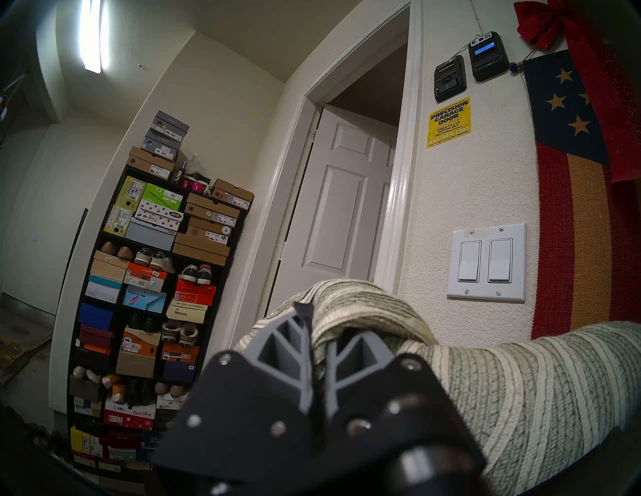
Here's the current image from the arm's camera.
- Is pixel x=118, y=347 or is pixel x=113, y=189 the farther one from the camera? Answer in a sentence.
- Between pixel x=118, y=347 and pixel x=113, y=189, the object deeper in the scene is pixel x=113, y=189.
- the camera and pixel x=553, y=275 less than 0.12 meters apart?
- no
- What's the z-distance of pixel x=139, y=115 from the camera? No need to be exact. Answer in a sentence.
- From the viewpoint of this photo, pixel x=139, y=115 is 1.4 meters away.
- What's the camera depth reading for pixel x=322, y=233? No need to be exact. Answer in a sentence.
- Pixel x=322, y=233 sits 1.3 meters from the camera.
